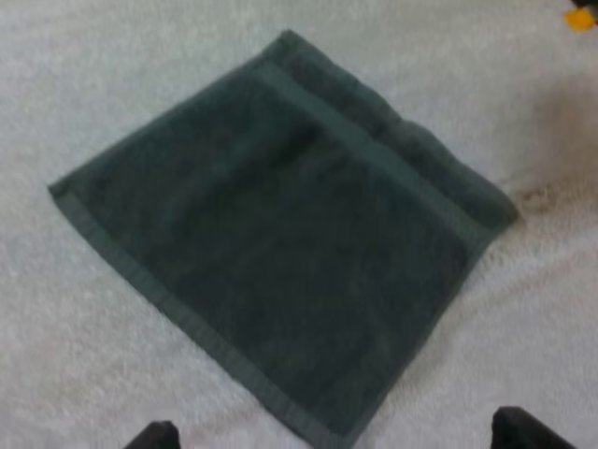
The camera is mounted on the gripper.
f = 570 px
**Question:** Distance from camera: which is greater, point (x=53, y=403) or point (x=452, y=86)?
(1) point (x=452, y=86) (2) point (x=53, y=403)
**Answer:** 1

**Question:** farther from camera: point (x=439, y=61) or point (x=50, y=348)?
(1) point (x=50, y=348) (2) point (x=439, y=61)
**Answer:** 2

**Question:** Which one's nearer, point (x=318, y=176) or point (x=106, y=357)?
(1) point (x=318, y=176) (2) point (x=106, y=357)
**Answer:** 2

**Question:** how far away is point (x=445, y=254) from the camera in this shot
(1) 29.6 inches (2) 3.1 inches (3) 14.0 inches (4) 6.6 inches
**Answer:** 3

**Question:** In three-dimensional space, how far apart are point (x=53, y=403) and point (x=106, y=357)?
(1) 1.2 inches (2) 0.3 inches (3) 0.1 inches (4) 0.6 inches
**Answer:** 1

